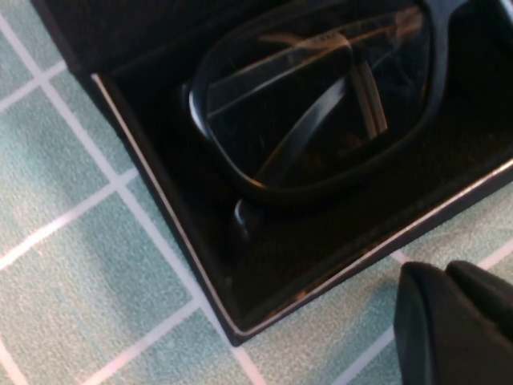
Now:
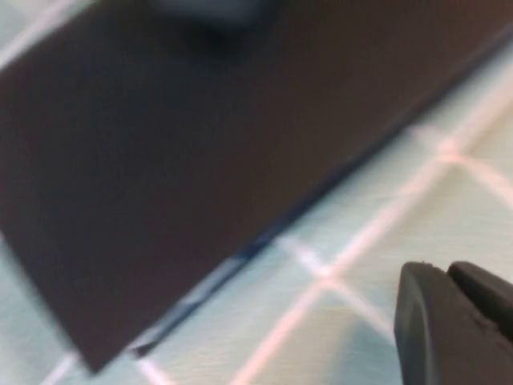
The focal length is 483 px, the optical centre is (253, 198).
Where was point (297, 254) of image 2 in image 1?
hidden
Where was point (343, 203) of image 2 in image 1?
[465, 229]
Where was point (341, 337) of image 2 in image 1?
hidden
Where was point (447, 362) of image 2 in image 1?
on the gripper
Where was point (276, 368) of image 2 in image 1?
out of view
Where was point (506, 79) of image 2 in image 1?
out of view
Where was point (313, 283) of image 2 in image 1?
hidden
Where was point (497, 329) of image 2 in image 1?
on the gripper
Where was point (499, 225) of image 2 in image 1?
out of view
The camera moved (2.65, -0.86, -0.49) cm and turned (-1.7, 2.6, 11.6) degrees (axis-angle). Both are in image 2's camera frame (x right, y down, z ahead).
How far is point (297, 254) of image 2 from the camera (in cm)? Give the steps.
Same point in image 1: hidden, so can't triangulate
Estimated depth ~ 14.3 cm
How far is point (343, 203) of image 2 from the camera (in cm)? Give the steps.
Same point in image 1: (465, 229)
Lens distortion: small
Without the rotation = (465, 229) rotated by (1.7, -2.6, -11.6) degrees = (440, 174)
Shift in x = 440 - 343 = 97 px
Pixels from centre = 440 - 253 = 187 px
Depth = (focal length * move right - pixels from centre * move ahead) / shift = (483 * 2.65 - 187 * (-0.49)) / 97 = (1279.95 - (-91.63)) / 97 = 1371.58 / 97 = 14.1 cm
